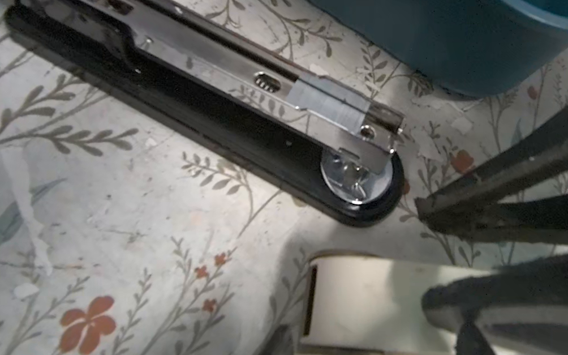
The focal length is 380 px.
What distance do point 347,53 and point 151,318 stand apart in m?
0.122

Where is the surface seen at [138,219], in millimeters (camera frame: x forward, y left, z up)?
(143, 45, -12)

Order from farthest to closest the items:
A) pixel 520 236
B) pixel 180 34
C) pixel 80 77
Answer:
pixel 80 77 > pixel 180 34 > pixel 520 236

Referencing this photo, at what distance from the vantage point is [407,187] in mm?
155

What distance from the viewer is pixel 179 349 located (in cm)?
13.1

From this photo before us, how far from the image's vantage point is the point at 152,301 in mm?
135

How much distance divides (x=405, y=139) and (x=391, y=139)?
0.130ft

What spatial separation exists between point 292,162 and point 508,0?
9.2 cm

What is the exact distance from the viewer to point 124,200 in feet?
0.474

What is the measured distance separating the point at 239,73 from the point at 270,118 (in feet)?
0.057

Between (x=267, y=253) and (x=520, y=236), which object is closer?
(x=520, y=236)

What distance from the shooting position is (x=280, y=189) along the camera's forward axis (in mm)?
151

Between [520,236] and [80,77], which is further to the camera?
[80,77]

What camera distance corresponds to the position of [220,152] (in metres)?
0.154

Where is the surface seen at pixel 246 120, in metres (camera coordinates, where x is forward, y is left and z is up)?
(0.149, 0.012, 0.020)

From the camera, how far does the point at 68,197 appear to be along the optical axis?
14.3 centimetres

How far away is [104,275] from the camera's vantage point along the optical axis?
13.7 cm

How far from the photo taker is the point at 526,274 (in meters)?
0.075

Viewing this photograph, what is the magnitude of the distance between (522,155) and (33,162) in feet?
0.496

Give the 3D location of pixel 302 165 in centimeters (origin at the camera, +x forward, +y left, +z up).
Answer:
(14.5, -0.8, 0.5)

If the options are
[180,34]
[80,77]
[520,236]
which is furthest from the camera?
[80,77]

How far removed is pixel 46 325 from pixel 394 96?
0.141m
